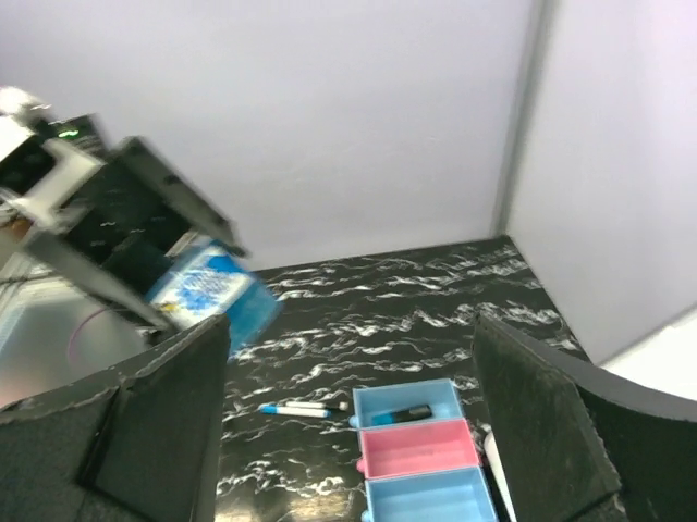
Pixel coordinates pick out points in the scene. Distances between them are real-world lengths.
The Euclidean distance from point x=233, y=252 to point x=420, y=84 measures 27 inches.
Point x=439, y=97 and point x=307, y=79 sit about 11 inches from each other.
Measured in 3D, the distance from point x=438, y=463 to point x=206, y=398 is 26 inches.
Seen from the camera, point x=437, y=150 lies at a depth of 37 inches.
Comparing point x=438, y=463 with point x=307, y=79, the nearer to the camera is point x=438, y=463.
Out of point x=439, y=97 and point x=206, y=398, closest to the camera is point x=206, y=398.
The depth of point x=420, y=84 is 33 inches.
